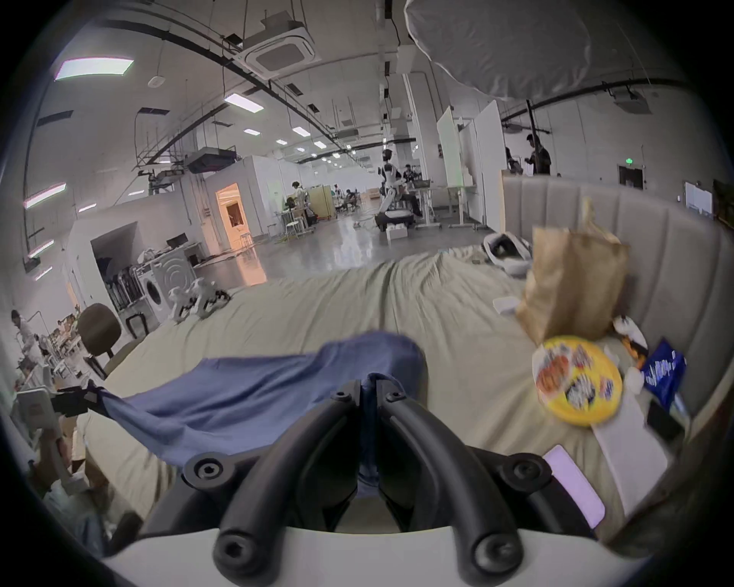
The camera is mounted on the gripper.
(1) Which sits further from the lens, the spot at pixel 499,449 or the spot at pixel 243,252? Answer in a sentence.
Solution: From the camera's viewpoint, the farther of the spot at pixel 243,252 and the spot at pixel 499,449 is the spot at pixel 243,252.
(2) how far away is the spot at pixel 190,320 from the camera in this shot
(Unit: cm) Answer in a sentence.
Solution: The spot at pixel 190,320 appears at a camera distance of 85.4 cm.
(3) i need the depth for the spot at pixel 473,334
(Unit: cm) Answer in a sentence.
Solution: The distance between the lens and the spot at pixel 473,334 is 45.7 cm.
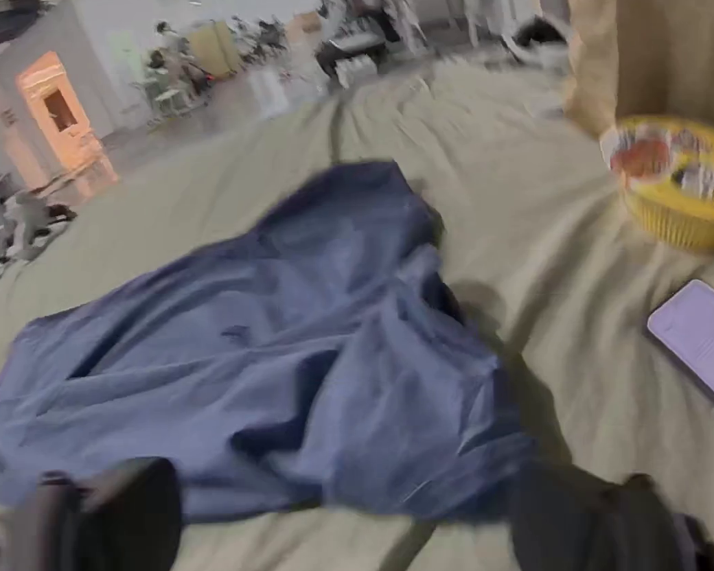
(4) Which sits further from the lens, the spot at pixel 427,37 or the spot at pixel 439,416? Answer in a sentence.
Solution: From the camera's viewpoint, the farther of the spot at pixel 439,416 and the spot at pixel 427,37 is the spot at pixel 427,37.
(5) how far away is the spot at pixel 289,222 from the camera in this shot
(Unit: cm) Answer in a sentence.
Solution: The spot at pixel 289,222 appears at a camera distance of 41.5 cm.
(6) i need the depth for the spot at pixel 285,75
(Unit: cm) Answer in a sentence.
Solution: The distance between the lens and the spot at pixel 285,75 is 477.5 cm.
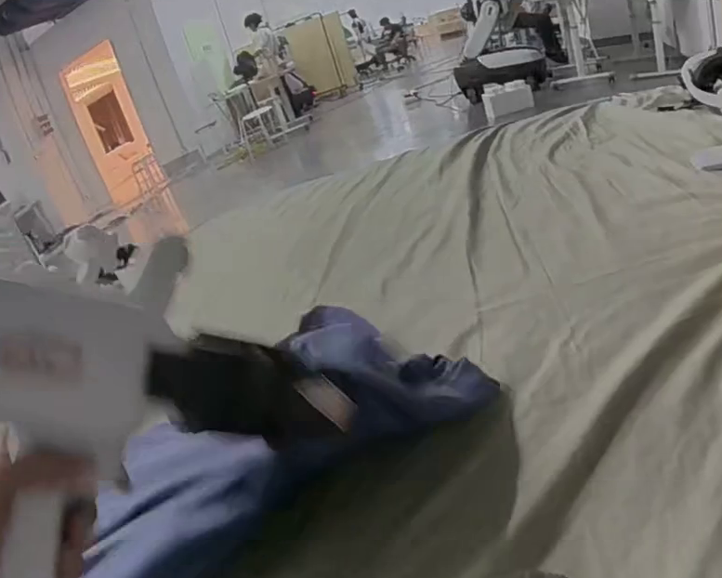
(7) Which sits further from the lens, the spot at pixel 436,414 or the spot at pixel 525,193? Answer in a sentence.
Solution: From the camera's viewpoint, the farther of the spot at pixel 525,193 and the spot at pixel 436,414 is the spot at pixel 525,193.
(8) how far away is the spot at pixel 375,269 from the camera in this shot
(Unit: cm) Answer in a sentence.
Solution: The spot at pixel 375,269 appears at a camera distance of 67.4 cm.
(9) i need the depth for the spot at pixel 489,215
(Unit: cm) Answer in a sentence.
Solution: The distance between the lens and the spot at pixel 489,215 is 69.1 cm.
